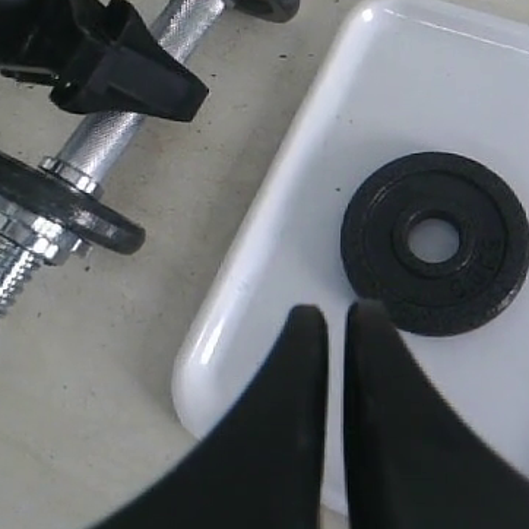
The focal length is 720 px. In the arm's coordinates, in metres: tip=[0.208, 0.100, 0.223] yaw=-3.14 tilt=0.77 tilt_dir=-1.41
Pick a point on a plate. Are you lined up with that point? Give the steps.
Plate: at (436, 243)
Going straight down, the gripper lands at: (398, 428)
Gap right in the image ≈ 0.021 m
Gap up in the image ≈ 0.088 m
Image right, in the arm's axes = (cos(yaw), sin(yaw)) = (cos(-3.14), sin(-3.14)) = (-1.000, -0.002)
Image up, in the arm's axes = (-sin(yaw), cos(yaw)) = (0.002, -1.000)
Move = gap right × image right + gap up × image up = 0.021 × (-1.000, -0.002) + 0.088 × (0.002, -1.000) = (-0.021, -0.088) m
Target = tip + move = (0.208, 0.100) + (-0.021, -0.088) = (0.187, 0.012) m
Length of the move = √((-0.021)² + (-0.088)²) = 0.090 m
Lined up (within 0.02 m)? 0.090 ≥ 0.02, so no
